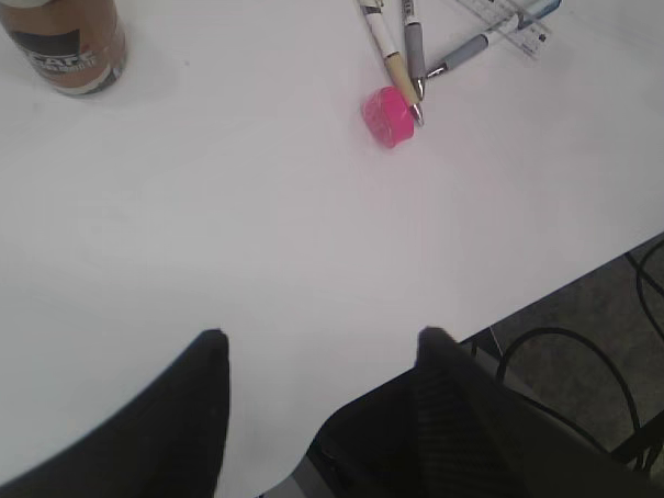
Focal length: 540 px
<question>Along the camera's left-right direction, which way would the coffee bottle located at (63, 23) have to move to get farther from the pink sharpener: left or right?</question>
<answer>left</answer>
<question>If the gripper must avoid moving toward the pink sharpener, should it shift left or right in the camera image?</question>
<answer>left</answer>
<question>Are both of these false from the camera's view: 'the coffee bottle located at (63, 23) is left of the gripper' and 'the gripper is right of the coffee bottle located at (63, 23)'?</question>
<answer>no</answer>
